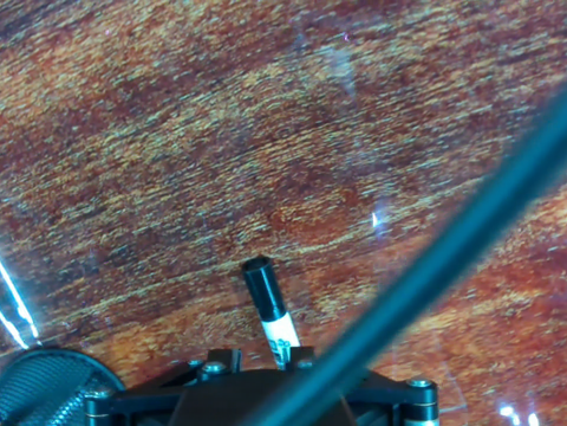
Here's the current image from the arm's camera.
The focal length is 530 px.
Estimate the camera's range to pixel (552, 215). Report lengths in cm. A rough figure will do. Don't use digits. Twenty-seven centimetres
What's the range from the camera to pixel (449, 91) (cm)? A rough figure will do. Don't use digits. Twenty-five centimetres
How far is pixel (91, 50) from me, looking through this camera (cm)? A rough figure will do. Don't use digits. Twenty-five centimetres
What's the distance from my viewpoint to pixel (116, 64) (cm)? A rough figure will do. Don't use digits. Twenty-five centimetres
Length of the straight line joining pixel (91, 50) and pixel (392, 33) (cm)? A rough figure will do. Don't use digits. Fourteen centimetres
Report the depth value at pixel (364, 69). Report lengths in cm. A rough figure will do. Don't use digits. Twenty-five centimetres
